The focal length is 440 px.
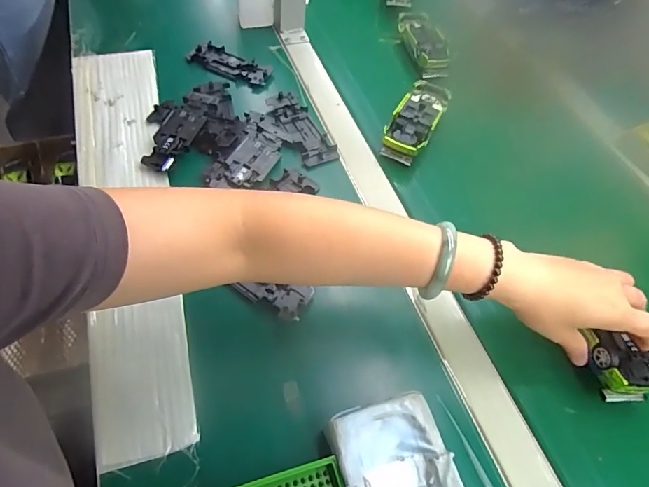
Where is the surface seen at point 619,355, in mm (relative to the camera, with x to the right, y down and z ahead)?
(247, 94, 382)

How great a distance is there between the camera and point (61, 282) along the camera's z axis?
226 mm

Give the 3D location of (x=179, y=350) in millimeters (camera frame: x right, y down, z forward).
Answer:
(-132, 97, 390)

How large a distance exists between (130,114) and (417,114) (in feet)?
1.192

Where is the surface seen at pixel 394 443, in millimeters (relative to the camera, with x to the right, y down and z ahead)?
(53, 152, 339)

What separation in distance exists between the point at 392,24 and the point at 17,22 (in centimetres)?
64.4

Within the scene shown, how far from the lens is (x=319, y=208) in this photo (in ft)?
1.070

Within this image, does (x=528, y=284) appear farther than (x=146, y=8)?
No

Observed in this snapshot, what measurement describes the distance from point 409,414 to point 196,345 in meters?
0.301

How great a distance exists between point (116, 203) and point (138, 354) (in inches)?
7.20

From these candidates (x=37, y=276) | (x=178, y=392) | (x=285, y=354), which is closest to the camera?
(x=37, y=276)

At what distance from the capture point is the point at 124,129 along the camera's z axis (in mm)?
530

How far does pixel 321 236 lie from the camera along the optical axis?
31.9cm

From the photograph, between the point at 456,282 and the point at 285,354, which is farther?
the point at 285,354

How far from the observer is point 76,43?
0.624 metres

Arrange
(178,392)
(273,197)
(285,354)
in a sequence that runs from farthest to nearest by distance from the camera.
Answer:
(285,354)
(178,392)
(273,197)

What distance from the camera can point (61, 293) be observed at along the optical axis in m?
0.229

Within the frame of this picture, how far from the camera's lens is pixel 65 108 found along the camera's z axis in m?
0.865

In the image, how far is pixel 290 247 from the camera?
32.1 centimetres

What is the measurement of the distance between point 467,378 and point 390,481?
125 millimetres

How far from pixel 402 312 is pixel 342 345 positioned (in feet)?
0.275

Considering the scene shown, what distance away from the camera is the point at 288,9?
0.681 metres

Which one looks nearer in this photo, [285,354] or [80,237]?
[80,237]
